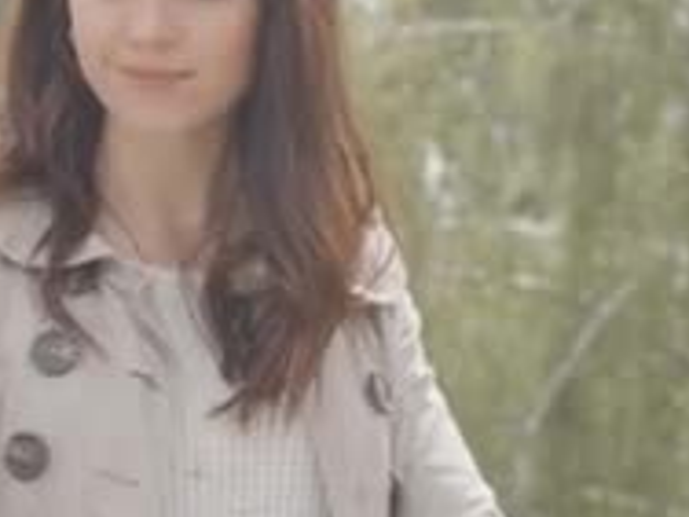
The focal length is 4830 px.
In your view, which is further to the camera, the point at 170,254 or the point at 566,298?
the point at 566,298

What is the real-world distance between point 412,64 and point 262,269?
866 inches

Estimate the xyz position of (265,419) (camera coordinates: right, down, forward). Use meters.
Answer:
(-0.05, 0.11, 3.29)

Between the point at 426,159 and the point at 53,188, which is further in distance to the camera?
the point at 426,159

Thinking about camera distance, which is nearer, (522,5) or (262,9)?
(262,9)

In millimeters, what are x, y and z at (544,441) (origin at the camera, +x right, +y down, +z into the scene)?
(990, 908, 23929)

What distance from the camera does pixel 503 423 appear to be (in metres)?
24.1

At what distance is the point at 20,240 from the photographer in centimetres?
329

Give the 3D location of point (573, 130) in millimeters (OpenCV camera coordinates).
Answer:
(1159, -649, 24468)

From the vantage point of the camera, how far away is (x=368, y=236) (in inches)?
135

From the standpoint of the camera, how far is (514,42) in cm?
2504

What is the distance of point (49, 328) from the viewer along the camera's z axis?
128 inches

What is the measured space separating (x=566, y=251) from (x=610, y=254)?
304mm

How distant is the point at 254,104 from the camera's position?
3.34m

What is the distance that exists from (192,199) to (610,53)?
21229 millimetres

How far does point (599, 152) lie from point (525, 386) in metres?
1.27

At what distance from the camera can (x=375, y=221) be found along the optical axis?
3.46 m

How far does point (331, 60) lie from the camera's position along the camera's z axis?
131 inches

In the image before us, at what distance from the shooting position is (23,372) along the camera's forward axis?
325 cm

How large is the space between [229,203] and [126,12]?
228mm

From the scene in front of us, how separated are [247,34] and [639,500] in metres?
20.6
